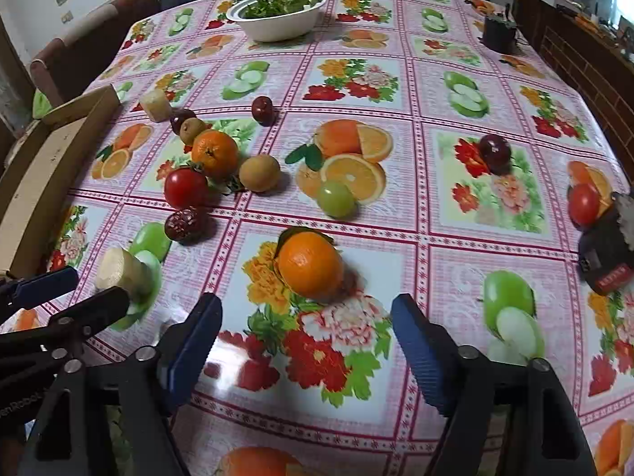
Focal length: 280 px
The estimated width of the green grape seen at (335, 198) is 2.1 cm.
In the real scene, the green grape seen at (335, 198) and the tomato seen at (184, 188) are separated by 10.0 cm, point to point.
